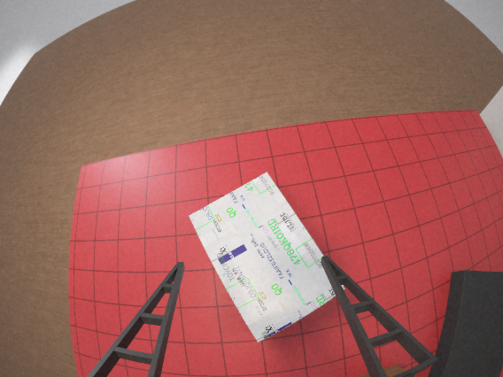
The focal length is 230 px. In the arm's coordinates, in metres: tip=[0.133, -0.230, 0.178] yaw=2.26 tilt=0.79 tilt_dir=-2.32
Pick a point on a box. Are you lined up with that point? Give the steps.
Box: pixel (263, 257)
Where the gripper would land if lowered straight down: (261, 270)
Gap right in the image ≈ 0.004 m
Gap up in the image ≈ 0.015 m
Image right, in the arm's axes = (cos(yaw), sin(yaw)) = (cos(2.26), sin(2.26)) = (-0.636, 0.772)
Image up, in the arm's axes = (-sin(yaw), cos(yaw)) = (-0.772, -0.636)
Move = gap right × image right + gap up × image up = 0.004 × (-0.636, 0.772) + 0.015 × (-0.772, -0.636) = (-0.014, -0.006) m
Target = tip + move = (0.133, -0.230) + (-0.014, -0.006) = (0.119, -0.236) m
Distance to move = √((-0.014)² + (-0.006)²) = 0.015 m
Lined up (within 0.02 m)? 0.015 < 0.02, so yes
